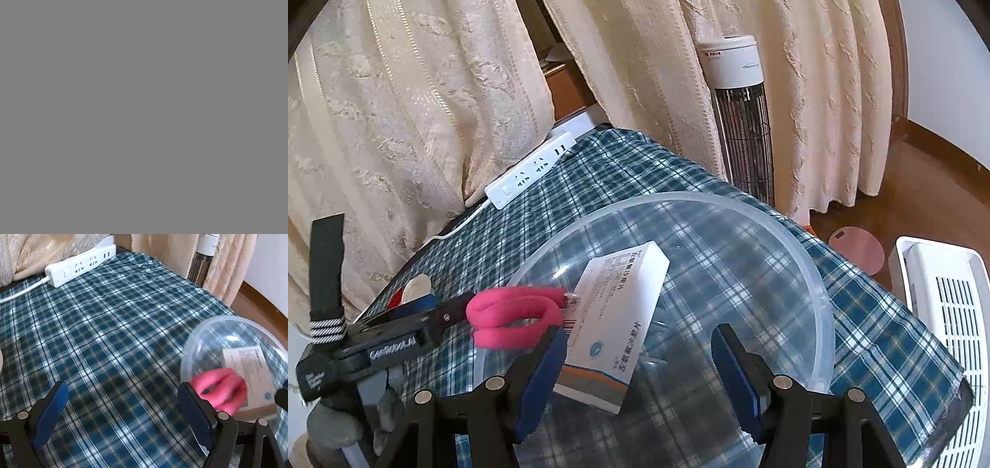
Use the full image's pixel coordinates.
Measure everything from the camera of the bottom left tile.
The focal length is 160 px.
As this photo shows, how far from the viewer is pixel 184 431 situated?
0.143 metres

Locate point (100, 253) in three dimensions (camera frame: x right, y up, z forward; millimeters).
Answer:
(-93, 221, 297)

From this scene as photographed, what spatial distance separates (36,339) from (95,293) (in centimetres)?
13.1

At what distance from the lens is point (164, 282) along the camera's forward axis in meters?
0.297

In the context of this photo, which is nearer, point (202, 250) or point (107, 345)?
point (107, 345)

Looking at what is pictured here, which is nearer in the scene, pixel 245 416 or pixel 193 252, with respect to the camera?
pixel 245 416

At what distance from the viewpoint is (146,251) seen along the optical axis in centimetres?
43.8

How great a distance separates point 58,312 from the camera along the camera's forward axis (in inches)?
8.52

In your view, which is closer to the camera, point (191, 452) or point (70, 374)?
point (191, 452)

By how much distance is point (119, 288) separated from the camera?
26.7 centimetres

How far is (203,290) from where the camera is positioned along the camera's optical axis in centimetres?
29.8

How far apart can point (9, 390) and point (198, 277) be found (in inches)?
25.90

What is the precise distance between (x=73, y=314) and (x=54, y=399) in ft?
0.546

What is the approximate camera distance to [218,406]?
0.122m

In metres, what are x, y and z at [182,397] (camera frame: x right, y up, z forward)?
(0.028, -0.033, 0.107)

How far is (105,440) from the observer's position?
129mm

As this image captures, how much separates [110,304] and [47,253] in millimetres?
197
